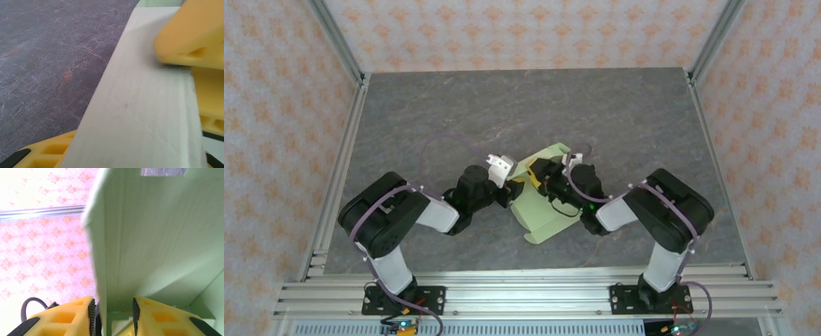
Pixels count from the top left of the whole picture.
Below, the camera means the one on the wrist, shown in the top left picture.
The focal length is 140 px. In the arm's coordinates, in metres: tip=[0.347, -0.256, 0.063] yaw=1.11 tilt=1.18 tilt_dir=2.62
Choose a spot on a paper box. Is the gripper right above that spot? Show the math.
Paper box: at (147, 105)
Going straight down, the gripper lands at: (112, 135)
Gap right in the image ≈ 0.008 m
Gap up in the image ≈ -0.006 m, ignoring height (the point only appears above the landing spot because of the viewpoint)
Image right, in the arm's axes = (cos(yaw), sin(yaw)) = (cos(1.11), sin(1.11)) = (0.445, 0.896)
Image up, in the arm's axes = (-sin(yaw), cos(yaw)) = (-0.896, 0.445)
Move = gap right · image right + gap up · image up = 0.008 · (0.445, 0.896) + (-0.006) · (-0.896, 0.445) = (0.009, 0.004) m
Target = tip + move = (0.347, -0.256) + (0.009, 0.004) = (0.356, -0.252) m
Length of the move = √(0.009² + 0.004²) = 0.010 m
Lined up (within 0.02 m)? 0.010 < 0.02, so yes
